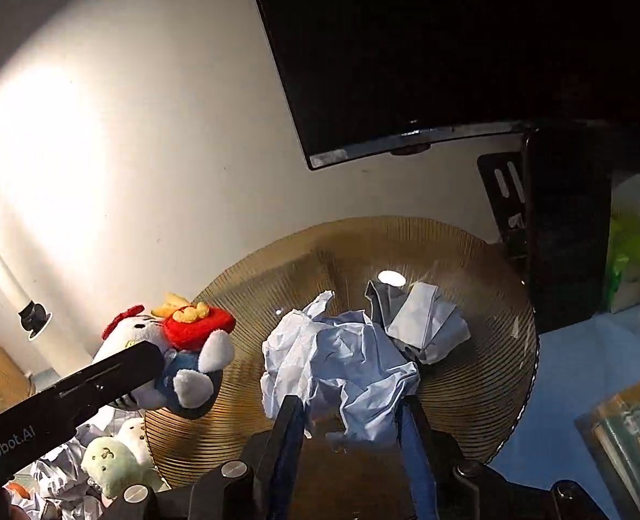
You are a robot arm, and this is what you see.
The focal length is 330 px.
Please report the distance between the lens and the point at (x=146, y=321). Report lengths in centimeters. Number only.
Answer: 16.3
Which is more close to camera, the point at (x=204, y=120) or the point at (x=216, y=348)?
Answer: point at (x=216, y=348)
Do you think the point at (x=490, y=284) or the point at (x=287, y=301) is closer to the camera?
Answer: point at (x=490, y=284)
